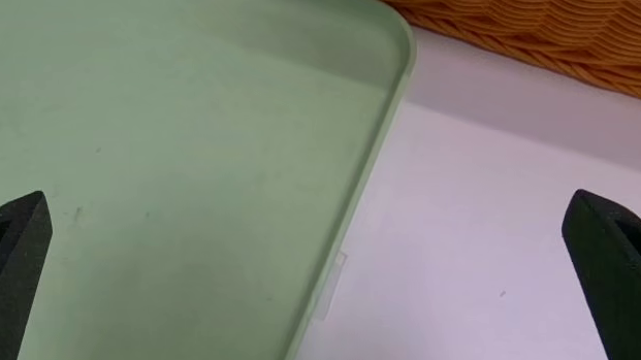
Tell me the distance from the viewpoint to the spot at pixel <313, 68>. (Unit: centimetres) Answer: 32.6 cm.
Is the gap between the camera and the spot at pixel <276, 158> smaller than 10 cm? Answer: No.
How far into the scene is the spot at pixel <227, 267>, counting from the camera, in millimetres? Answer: 267 mm.
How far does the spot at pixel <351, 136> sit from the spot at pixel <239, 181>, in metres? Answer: 0.054 m.
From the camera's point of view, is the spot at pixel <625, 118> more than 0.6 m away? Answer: No.
